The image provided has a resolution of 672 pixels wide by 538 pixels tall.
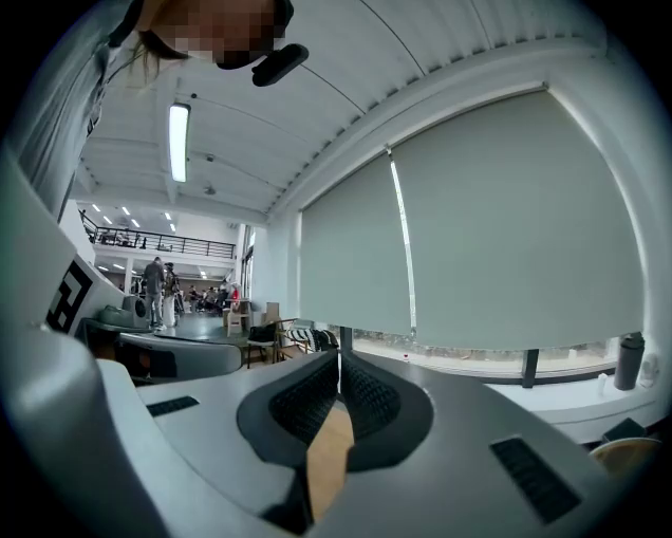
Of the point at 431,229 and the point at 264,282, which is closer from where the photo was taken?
the point at 431,229

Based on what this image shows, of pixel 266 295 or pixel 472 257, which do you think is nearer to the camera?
pixel 472 257

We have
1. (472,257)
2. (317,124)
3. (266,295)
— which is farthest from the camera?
(266,295)

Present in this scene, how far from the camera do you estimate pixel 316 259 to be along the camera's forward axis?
2.29m

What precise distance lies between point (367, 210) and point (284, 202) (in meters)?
1.76

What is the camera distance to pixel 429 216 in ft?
3.85

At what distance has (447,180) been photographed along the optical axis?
1.06 m

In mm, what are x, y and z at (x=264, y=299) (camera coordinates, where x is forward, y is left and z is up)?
(3266, 1544, -660)

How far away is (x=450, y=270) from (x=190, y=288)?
28.285 feet

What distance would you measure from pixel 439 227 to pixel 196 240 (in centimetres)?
861.0

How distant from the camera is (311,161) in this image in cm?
211.0

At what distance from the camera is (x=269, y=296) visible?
304.1 centimetres

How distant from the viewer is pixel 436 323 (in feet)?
3.44

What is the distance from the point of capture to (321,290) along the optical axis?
212.8 centimetres

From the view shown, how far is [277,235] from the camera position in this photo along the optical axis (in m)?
3.04

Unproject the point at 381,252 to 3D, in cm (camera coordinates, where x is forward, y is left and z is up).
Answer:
(149.2, -44.0, 16.3)

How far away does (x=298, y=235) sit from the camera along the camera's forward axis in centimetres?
274.2

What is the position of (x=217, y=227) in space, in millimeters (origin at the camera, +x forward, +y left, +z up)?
(6490, 5637, 1971)

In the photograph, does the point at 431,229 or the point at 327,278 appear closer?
the point at 431,229

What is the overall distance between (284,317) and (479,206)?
2774 mm

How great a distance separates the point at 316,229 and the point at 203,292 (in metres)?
6.83

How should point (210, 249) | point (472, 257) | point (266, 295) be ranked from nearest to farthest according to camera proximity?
1. point (472, 257)
2. point (266, 295)
3. point (210, 249)

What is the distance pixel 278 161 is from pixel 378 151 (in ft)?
4.74
